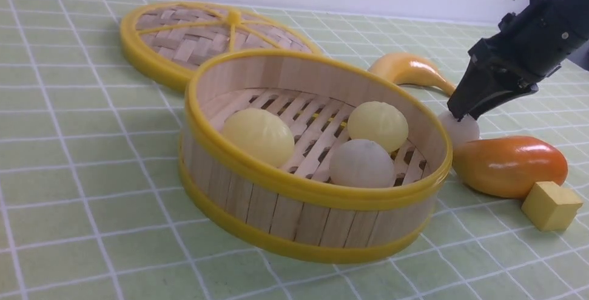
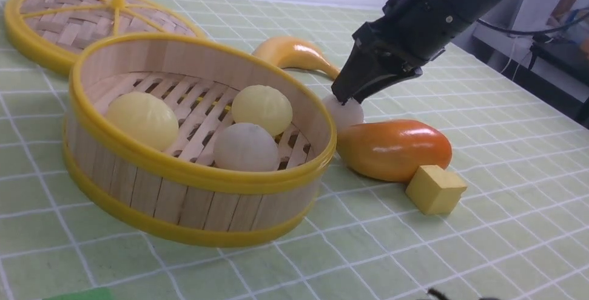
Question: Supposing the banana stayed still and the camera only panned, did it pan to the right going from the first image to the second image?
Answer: yes

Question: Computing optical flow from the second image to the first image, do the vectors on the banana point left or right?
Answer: right

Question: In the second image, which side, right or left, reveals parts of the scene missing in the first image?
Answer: right

